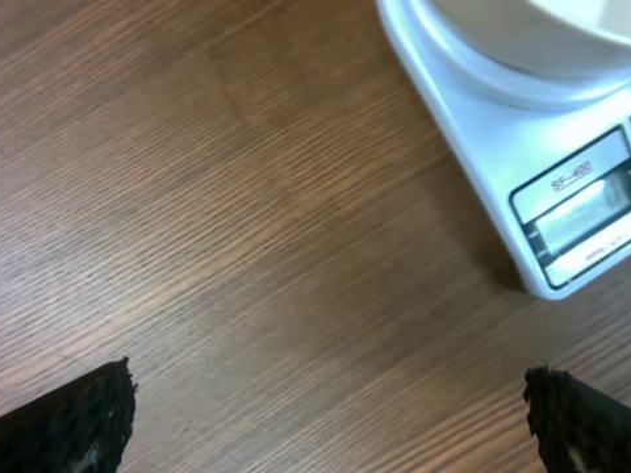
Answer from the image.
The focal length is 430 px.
you're the gripper. is the white scale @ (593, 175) less than 3 inches from your fingertips? Answer: No.
